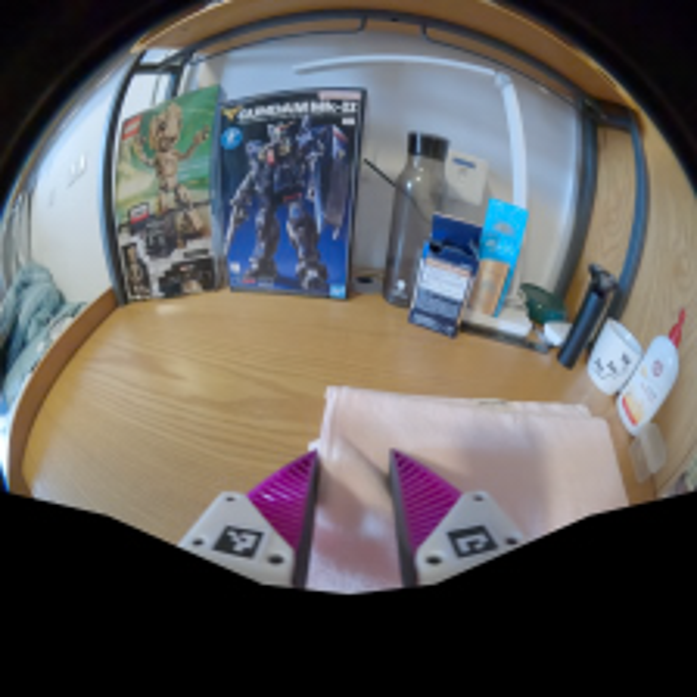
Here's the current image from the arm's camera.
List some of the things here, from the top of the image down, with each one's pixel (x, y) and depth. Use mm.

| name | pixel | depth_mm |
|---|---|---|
| blue Gundam model box | [290, 163] | 271 |
| gray transparent water bottle | [421, 185] | 294 |
| light blue box | [505, 225] | 280 |
| dark blue small box | [449, 269] | 297 |
| pink folded cloth | [549, 468] | 188 |

